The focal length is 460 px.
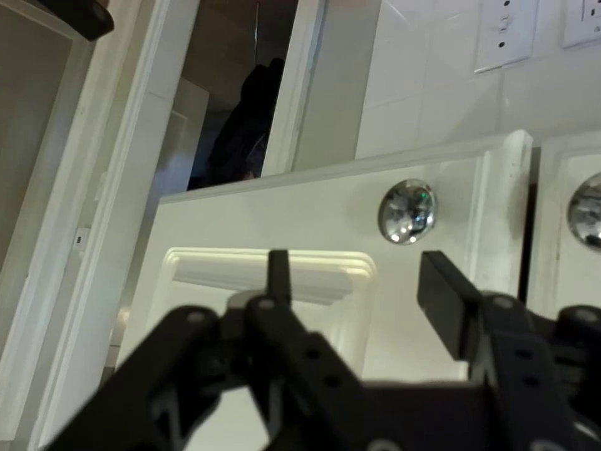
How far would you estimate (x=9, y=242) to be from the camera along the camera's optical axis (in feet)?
8.642

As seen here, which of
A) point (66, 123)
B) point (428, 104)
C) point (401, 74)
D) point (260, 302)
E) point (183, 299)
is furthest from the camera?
point (66, 123)

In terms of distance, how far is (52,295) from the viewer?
1707 millimetres

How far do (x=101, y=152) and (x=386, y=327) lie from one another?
1.841 meters

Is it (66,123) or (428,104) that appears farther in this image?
(66,123)

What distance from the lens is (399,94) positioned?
716 millimetres

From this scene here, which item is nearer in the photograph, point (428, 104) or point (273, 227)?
point (273, 227)

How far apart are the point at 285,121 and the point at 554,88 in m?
0.489

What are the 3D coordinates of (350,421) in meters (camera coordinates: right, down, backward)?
(0.008, 0.032, -0.075)

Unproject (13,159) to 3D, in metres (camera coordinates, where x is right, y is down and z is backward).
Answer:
(-1.724, -0.397, -2.666)

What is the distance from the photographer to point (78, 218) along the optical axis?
1767 mm

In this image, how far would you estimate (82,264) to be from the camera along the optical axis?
156.6 centimetres

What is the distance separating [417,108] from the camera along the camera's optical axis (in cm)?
68.3

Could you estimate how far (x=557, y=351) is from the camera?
0.117 m

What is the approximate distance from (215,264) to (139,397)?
27.8 centimetres

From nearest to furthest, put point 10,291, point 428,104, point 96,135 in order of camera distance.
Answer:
point 428,104
point 96,135
point 10,291

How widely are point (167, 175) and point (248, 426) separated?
3101 millimetres

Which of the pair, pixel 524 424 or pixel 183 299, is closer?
pixel 524 424

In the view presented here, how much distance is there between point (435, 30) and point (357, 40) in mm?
168

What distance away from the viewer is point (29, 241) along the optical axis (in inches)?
101.86

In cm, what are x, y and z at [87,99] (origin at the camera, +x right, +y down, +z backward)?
(-91.0, -53.9, -191.1)

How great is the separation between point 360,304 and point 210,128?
3388 millimetres

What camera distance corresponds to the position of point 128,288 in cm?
161.0
